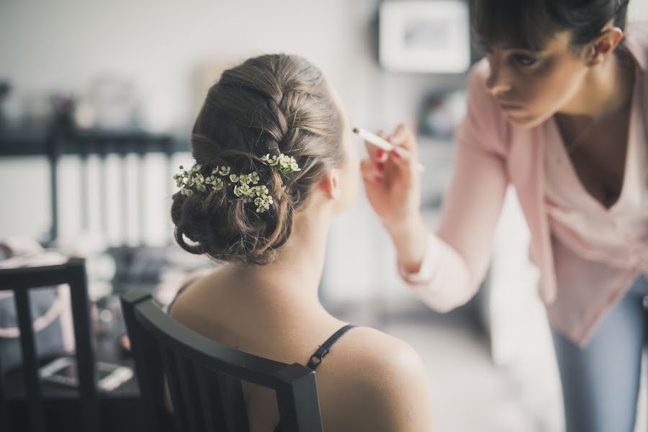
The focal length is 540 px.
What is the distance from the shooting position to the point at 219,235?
0.83 m

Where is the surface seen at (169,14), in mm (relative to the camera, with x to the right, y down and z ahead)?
(-949, -1237, 3346)

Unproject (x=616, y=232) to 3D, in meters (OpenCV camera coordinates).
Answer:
(0.59, 0.03, 1.10)

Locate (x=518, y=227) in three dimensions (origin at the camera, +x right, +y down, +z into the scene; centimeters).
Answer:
(102, 6, 285)

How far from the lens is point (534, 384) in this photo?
262cm

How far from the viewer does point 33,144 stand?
3213 mm

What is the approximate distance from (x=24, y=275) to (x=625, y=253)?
1130 millimetres

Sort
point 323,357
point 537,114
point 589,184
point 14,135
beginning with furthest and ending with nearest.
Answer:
point 14,135 → point 589,184 → point 537,114 → point 323,357

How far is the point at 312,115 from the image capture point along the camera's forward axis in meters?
0.87

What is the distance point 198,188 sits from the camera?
0.82 m

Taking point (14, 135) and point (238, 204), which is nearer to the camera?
point (238, 204)

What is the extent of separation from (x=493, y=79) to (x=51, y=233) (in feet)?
6.15

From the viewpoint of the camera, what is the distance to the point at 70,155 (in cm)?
342

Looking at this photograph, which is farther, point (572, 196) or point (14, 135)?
point (14, 135)

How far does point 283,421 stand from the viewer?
0.57 metres

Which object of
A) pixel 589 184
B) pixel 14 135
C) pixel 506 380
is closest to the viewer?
pixel 589 184

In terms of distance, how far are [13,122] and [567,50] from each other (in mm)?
3267

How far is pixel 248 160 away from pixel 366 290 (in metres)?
2.95

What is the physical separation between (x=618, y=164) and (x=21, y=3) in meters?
3.43

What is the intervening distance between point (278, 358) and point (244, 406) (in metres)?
0.10

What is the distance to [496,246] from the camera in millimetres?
2965

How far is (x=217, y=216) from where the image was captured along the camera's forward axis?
0.82 m
